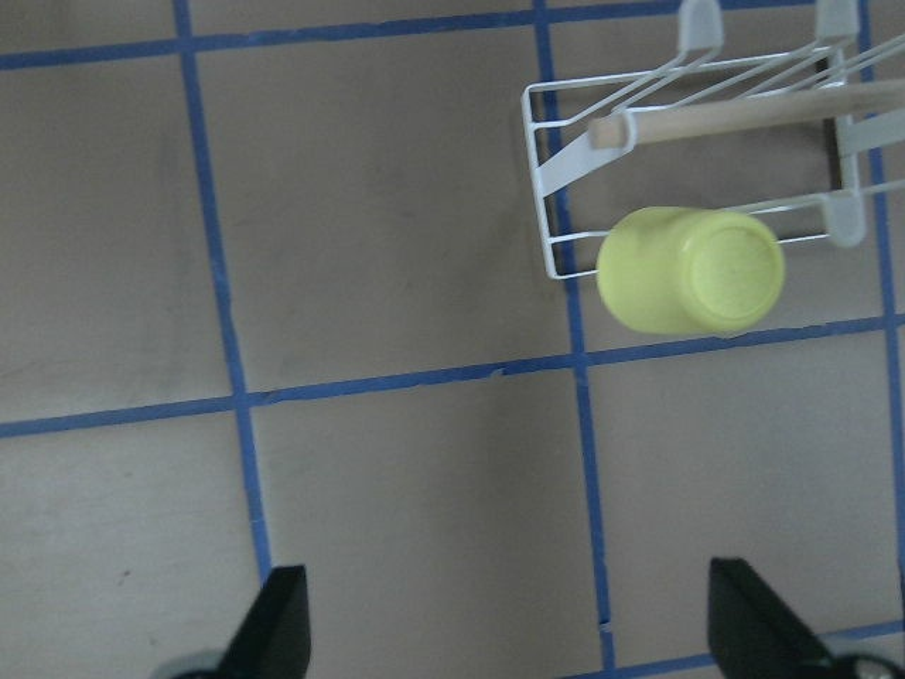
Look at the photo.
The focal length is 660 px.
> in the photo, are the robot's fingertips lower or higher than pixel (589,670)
Higher.
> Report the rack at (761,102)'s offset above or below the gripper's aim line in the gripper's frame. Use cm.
14.7 cm up.
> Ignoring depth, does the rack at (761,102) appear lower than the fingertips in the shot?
No.
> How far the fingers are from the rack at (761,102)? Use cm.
24.0 cm.
